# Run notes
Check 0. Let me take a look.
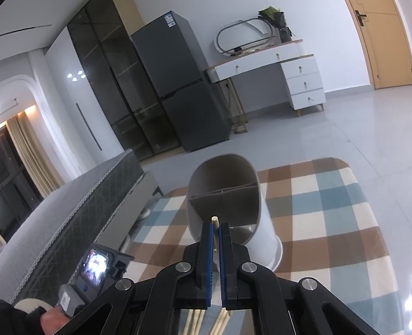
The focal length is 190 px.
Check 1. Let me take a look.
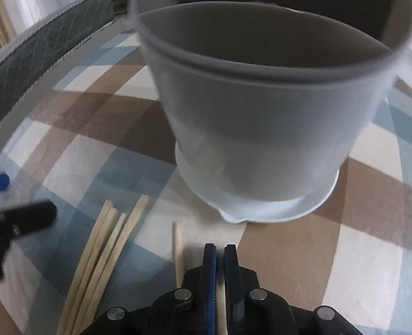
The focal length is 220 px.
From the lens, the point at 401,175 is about 14 cm away.
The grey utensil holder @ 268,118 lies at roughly 6 cm from the camera.
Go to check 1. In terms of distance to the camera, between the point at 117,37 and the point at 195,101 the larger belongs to the point at 117,37.
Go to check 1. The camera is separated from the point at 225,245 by 13 cm.
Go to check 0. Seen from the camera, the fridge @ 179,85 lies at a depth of 167 cm.
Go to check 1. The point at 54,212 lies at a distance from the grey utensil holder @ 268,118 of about 14 cm.
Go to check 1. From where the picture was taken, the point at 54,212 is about 12 cm away.
